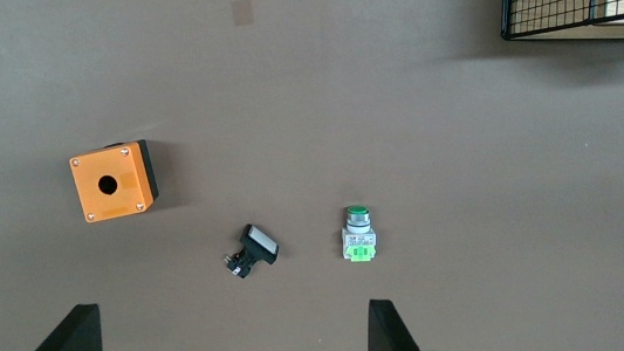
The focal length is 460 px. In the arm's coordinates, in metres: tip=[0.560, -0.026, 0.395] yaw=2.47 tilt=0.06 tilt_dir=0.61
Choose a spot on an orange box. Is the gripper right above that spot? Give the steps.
Orange box: at (109, 184)
Going straight down, the gripper lands at: (263, 144)
Offset right in the picture ≈ -0.175 m
Offset up in the picture ≈ -0.034 m
Picture right, in the arm's axes = (cos(yaw), sin(yaw)) = (cos(2.47), sin(2.47)) = (-0.783, 0.622)
Picture up, in the arm's axes = (-sin(yaw), cos(yaw)) = (-0.622, -0.783)
Move = offset right · picture right + offset up · picture up = -0.175 · (-0.783, 0.622) + (-0.034) · (-0.622, -0.783) = (0.158, -0.082) m
Target = tip + move = (0.560, -0.026) + (0.158, -0.082) = (0.718, -0.108) m
Length of the move = √(0.158² + (-0.082)²) = 0.178 m
Lined up (within 0.02 m)? 0.178 ≥ 0.02, so no
